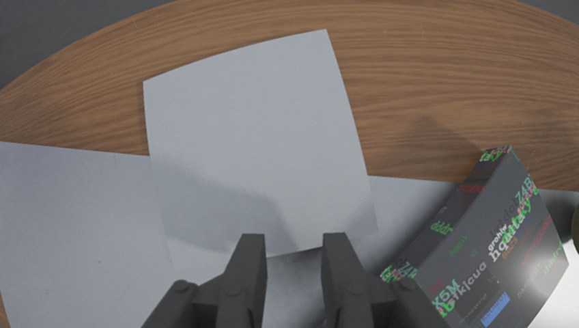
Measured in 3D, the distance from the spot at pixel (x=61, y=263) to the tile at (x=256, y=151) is 6.5 in.
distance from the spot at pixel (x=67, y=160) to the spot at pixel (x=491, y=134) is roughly 10.2 in
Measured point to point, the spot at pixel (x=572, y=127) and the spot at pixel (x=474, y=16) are 4.5 in apart.
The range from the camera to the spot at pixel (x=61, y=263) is 4.8 in.
